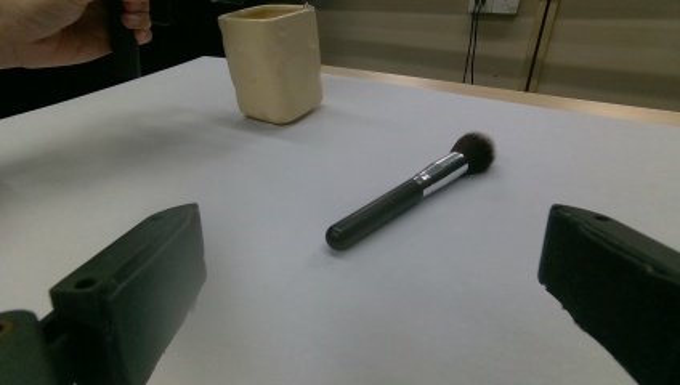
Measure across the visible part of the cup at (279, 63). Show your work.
Real size ≈ 9.8 cm
Edge pixels: (230, 73), (320, 55)
Size in the image = sqrt((320 - 230)^2 + (73 - 55)^2) = 92 px
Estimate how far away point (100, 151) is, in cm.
36.2
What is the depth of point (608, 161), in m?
0.287
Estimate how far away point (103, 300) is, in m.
0.055
